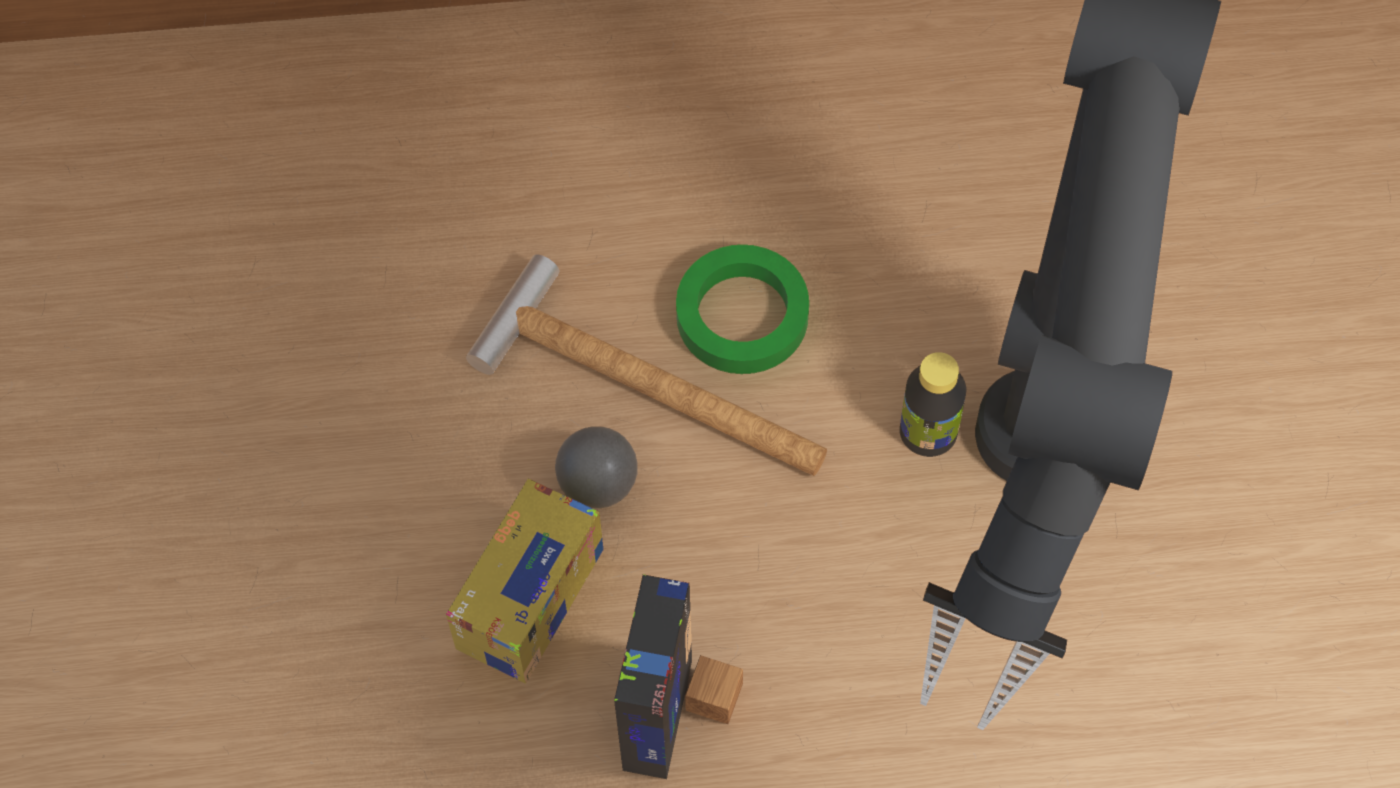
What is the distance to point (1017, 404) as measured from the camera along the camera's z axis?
184.6cm

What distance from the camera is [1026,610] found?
4.689 ft

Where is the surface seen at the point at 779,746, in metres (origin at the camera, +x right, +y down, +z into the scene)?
(0.062, 0.274, 1.812)

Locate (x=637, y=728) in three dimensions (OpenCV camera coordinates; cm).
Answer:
(-4.6, 24.4, 170.5)

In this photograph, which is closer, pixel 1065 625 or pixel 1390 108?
pixel 1065 625

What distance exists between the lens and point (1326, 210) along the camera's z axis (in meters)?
2.029

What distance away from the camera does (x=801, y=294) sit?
1967 mm

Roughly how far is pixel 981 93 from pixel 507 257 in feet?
1.477

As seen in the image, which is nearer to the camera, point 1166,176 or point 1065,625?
point 1166,176

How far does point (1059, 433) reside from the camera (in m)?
1.379

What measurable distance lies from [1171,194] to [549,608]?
670 millimetres

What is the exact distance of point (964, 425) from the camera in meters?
1.937

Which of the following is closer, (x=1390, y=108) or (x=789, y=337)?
(x=789, y=337)

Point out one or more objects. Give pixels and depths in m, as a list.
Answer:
- ball (596,467): 1.852 m

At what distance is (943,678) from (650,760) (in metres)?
0.245

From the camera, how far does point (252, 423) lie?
1943 millimetres

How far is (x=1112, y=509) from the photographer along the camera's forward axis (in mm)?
1901

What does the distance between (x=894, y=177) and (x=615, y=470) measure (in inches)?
15.55
